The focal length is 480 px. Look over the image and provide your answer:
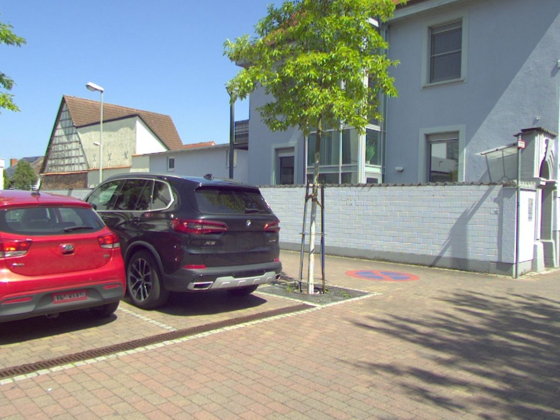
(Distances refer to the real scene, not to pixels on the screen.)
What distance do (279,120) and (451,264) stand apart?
601 cm

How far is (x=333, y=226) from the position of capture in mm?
13662

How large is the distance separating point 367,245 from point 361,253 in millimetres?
304

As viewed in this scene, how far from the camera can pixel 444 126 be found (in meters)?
14.6

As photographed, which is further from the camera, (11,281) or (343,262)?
(343,262)

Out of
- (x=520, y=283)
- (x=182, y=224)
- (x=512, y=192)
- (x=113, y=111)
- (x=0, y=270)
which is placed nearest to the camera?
(x=0, y=270)

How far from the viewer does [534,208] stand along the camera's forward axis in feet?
37.7

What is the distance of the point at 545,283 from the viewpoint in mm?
9714

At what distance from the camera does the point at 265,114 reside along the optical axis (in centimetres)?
833

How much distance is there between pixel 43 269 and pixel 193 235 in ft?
5.77

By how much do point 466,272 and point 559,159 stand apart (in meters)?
4.59

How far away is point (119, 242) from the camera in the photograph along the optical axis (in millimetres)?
5465

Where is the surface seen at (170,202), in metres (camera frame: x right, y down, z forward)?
(-1.41, -0.09, 6.07)

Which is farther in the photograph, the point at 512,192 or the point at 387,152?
the point at 387,152

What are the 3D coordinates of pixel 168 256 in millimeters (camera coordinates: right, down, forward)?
(-1377, 557, 5791)

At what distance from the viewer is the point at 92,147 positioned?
4388cm

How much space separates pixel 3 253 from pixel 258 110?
4.93 m

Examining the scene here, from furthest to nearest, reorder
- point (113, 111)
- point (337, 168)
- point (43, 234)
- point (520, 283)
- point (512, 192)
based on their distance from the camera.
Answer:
1. point (113, 111)
2. point (337, 168)
3. point (512, 192)
4. point (520, 283)
5. point (43, 234)

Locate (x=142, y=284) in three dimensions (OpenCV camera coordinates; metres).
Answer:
(-1.83, 0.95, 6.19)

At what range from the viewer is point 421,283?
9055 mm

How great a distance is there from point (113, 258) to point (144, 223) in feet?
3.62

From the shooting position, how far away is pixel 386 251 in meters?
12.6

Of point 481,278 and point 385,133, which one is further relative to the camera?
point 385,133
